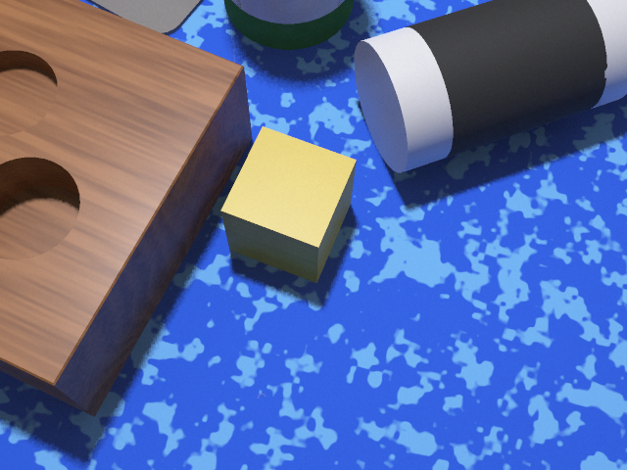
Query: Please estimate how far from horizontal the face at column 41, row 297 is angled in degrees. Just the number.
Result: 0
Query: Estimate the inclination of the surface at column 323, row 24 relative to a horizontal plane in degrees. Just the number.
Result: 90
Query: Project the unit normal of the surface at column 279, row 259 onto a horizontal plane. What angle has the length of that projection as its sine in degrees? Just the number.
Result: 90
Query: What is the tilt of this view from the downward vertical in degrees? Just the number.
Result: 23
